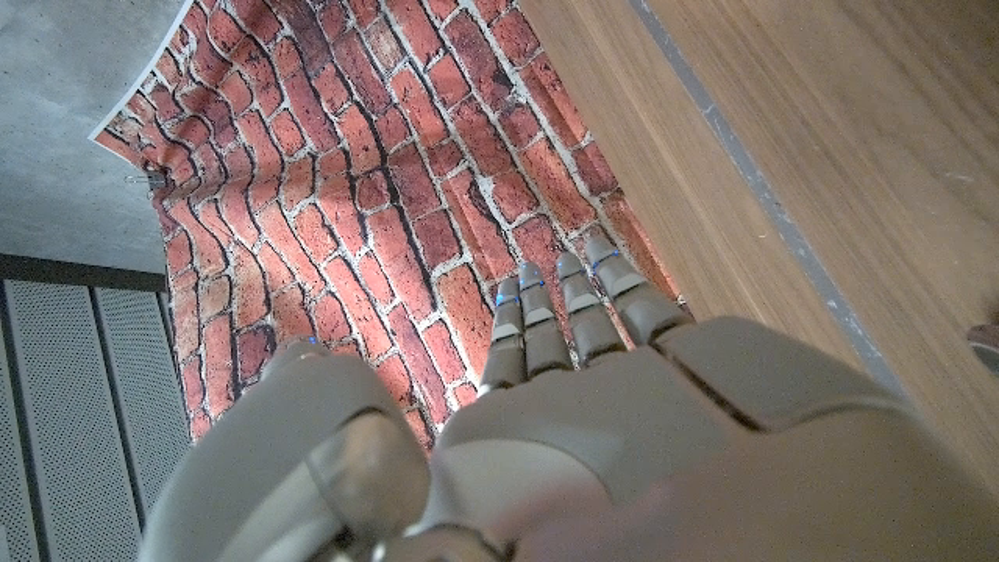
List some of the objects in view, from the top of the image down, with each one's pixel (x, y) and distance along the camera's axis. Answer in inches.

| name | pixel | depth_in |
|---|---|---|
| red brick-print sheet | [364, 180] | 24.5 |
| gray perforated panel | [149, 392] | 47.7 |

